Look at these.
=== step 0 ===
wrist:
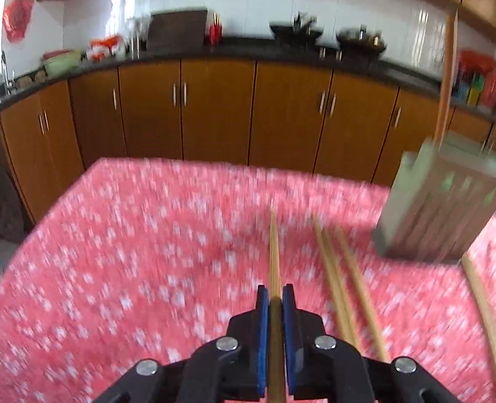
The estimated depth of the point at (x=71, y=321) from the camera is 0.177 m.
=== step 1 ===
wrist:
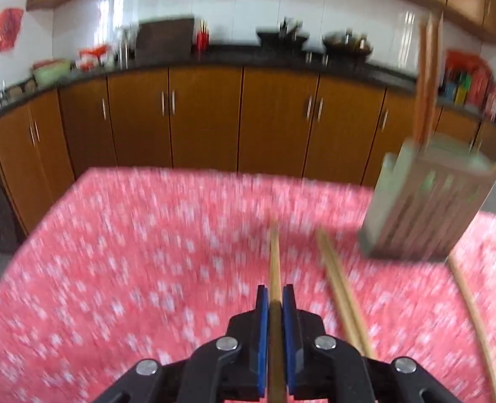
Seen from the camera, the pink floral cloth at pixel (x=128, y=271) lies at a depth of 0.242 m.
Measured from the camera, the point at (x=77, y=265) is 0.240 m away.
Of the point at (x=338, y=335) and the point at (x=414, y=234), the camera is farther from the point at (x=414, y=234).
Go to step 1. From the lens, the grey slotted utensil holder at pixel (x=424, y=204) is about 0.220 m away.
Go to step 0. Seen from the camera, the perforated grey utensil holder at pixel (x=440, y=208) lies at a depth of 0.209 m.
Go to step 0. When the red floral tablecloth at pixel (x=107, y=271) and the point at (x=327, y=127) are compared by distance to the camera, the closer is the red floral tablecloth at pixel (x=107, y=271).
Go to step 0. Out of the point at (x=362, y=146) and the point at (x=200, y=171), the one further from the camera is the point at (x=362, y=146).
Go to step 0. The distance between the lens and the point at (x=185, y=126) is 1.364 m.
